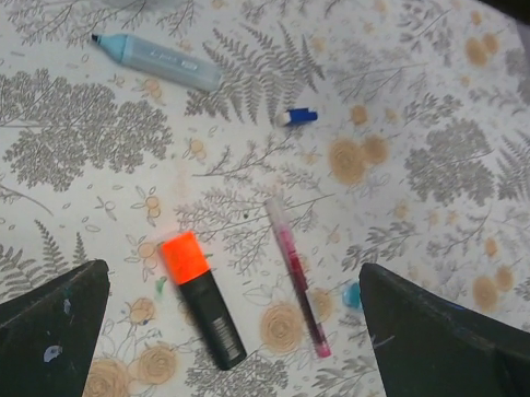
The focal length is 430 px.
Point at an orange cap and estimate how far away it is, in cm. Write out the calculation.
Pixel: (185, 257)
Edge pixels: (174, 238), (194, 278)
Apparent span = √((194 - 174)² + (278 - 238)²) = 45 px
True span ≈ 3.2 cm
Depth = focal length × true span / apparent span = 430 × 3.2 / 45 = 30.6 cm
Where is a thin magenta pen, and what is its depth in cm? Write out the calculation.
Pixel: (297, 276)
Edge pixels: (271, 200), (326, 357)
Apparent span = √((326 - 271)² + (357 - 200)²) = 166 px
True span ≈ 14.0 cm
Depth = focal length × true span / apparent span = 430 × 14.0 / 166 = 36.3 cm
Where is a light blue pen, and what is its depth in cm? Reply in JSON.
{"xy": [156, 56], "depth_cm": 33.2}
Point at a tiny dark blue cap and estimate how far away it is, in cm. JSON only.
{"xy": [301, 117], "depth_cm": 38.4}
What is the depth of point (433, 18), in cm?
51.3
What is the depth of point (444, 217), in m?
0.46
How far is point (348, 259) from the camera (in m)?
0.39
